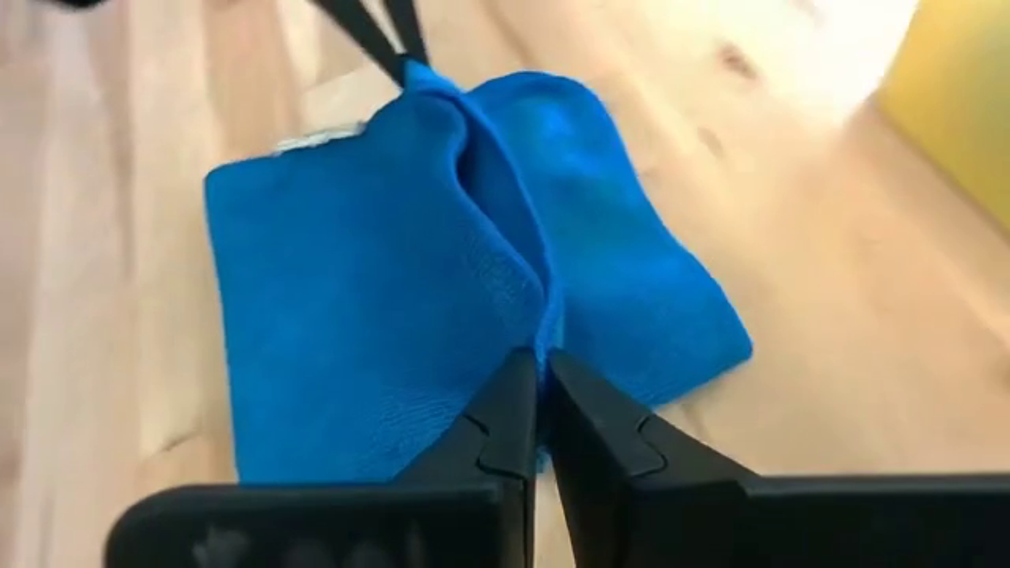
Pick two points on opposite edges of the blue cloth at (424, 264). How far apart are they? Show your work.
Physical span ≈ 15.4 cm
Opposite edges: (224, 320), (647, 203)
Span in the image = sqrt((647 - 224)^2 + (320 - 203)^2) = 439 px
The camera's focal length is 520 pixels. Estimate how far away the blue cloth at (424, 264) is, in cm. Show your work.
Depth = focal length * physical span / span in the image = 520 * 15.4 / 439 = 18.2 cm
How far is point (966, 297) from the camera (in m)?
0.15
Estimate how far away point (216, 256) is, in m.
0.20
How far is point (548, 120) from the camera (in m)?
0.20
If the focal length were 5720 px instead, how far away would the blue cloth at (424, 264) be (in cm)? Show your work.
Depth = focal length * physical span / span in the image = 5720 * 15.4 / 439 = 200.7 cm
